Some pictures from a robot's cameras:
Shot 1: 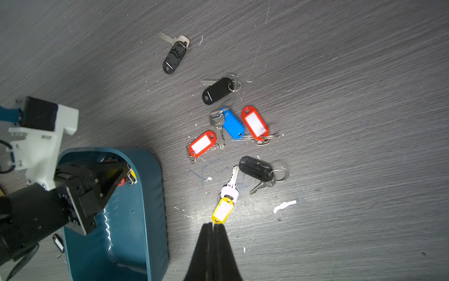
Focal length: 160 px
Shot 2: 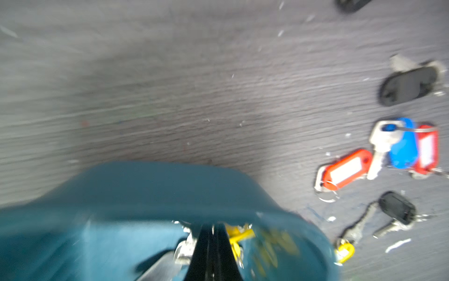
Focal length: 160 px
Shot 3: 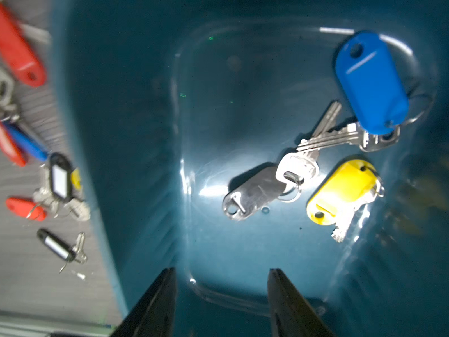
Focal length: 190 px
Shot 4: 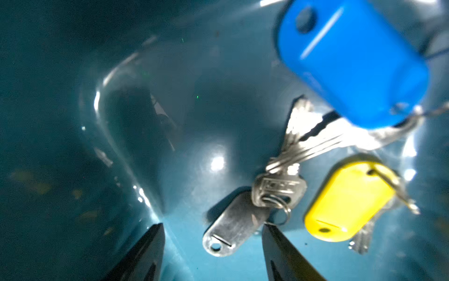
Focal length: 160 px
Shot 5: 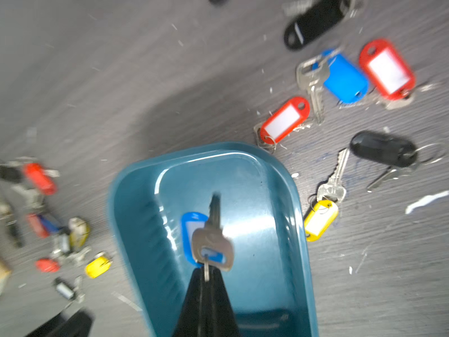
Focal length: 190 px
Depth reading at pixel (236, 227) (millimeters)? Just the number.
219
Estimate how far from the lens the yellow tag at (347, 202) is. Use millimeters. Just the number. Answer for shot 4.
73
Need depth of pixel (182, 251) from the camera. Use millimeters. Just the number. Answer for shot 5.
242
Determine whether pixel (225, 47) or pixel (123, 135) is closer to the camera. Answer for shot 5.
pixel (225, 47)
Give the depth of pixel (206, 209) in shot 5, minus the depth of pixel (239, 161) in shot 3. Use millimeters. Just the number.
87
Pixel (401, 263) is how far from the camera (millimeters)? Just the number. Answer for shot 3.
113
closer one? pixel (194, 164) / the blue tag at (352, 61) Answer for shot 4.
blue tag at (352, 61)
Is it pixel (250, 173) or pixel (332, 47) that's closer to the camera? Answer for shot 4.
pixel (332, 47)
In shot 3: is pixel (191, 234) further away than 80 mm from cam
Yes.
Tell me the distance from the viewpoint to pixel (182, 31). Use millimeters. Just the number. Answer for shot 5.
178
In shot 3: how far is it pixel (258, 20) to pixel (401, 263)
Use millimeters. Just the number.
155
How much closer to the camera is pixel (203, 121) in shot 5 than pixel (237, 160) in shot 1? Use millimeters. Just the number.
36
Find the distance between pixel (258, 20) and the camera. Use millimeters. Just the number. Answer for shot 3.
97
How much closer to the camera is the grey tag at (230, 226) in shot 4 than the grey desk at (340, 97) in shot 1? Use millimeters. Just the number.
94
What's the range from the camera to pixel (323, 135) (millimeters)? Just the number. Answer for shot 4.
63
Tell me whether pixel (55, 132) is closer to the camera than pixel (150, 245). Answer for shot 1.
Yes.
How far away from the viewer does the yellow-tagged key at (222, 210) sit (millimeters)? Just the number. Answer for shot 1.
242
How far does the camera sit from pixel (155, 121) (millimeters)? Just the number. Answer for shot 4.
76
